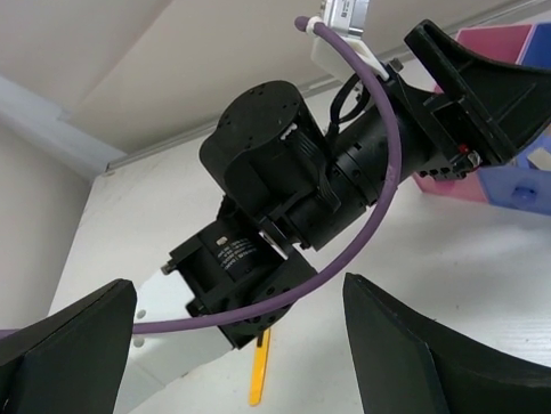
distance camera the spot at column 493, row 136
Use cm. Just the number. 27.4
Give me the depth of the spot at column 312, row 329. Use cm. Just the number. 50.2
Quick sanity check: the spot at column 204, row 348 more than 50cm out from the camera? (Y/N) N
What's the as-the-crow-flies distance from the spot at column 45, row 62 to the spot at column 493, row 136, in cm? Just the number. 77.3
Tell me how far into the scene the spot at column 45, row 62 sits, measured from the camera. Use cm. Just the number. 78.7
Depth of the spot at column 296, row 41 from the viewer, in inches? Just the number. 26.8
